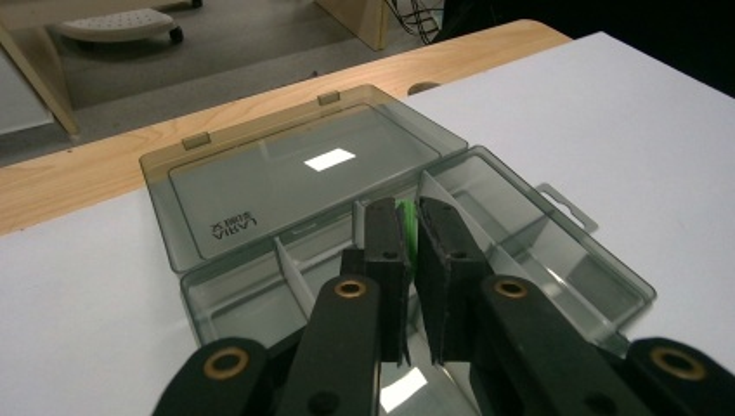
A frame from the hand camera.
- At what distance from the camera does point (x=163, y=45) appear (cm)? No need to be exact.
- 160 centimetres
- At what distance from the camera does point (x=151, y=84) appear (cm)? No need to be exact.
- 143 centimetres
- At what distance from the camera does point (x=151, y=23) appear (cm)? No need to be exact.
- 146 centimetres
- At what distance from the camera does point (x=111, y=92) appear (cm)? No need to be exact.
- 139 centimetres
- At what distance from the camera does point (x=404, y=39) appear (cm)? No need to be exact.
- 168 centimetres
- At what distance from the camera does point (x=312, y=141) appear (cm)? No need to be exact.
- 30 centimetres
